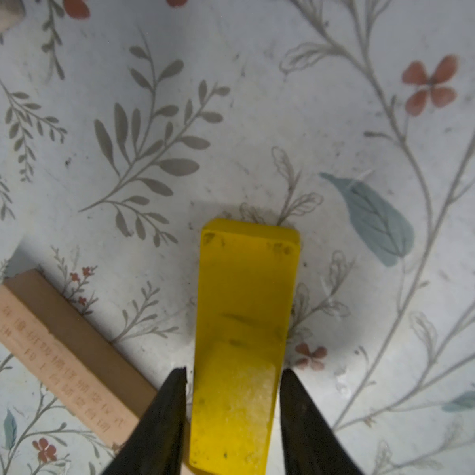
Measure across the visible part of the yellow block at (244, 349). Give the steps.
Actual size: about 2.9 cm
Edge pixels: (195, 343), (284, 355)
Size in pixels = sqrt((284 - 195)^2 + (355 - 343)^2) = 90 px
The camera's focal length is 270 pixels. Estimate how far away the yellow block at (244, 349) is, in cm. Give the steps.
Distance = focal length * actual size / size in pixels = 270 * 2.9 / 90 = 8.7 cm
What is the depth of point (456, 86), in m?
0.070
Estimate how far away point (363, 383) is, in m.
0.097
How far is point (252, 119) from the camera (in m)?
0.082
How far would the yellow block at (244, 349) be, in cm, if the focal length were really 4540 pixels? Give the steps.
Distance = focal length * actual size / size in pixels = 4540 * 2.9 / 90 = 146.3 cm
